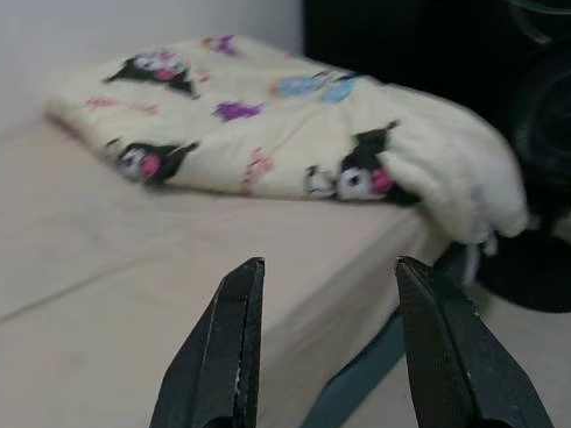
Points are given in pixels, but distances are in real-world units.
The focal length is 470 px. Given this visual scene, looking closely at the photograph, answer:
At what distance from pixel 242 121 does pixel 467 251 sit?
466 millimetres

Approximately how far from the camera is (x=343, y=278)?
690mm

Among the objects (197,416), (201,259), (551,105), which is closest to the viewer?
(197,416)

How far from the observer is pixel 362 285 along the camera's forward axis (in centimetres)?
72.0

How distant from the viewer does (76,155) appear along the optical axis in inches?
37.83

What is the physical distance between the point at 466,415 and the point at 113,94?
1069 mm

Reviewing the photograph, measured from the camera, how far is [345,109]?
0.882 m

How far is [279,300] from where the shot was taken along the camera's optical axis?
0.639 metres

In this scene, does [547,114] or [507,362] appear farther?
[547,114]

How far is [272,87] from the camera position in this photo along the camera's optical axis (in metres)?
1.113

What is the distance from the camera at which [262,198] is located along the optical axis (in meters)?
0.813

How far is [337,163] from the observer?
0.783 meters

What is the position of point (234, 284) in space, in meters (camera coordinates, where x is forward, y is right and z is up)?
(0.094, -0.010, -0.014)

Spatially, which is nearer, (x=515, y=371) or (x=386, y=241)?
(x=515, y=371)

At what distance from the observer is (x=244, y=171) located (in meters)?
0.800

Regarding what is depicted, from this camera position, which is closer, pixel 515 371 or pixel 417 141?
pixel 515 371

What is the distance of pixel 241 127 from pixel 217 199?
0.448ft

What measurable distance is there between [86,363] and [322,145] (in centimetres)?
49.4

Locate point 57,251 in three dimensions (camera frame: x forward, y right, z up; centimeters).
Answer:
(73.6, -35.7, -5.9)

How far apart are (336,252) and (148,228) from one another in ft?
1.010

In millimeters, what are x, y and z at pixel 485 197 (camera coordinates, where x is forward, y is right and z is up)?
(801, 340, 29)

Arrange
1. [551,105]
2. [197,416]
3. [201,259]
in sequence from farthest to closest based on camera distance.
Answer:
[551,105] > [201,259] > [197,416]

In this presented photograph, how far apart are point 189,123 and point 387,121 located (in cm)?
39.6
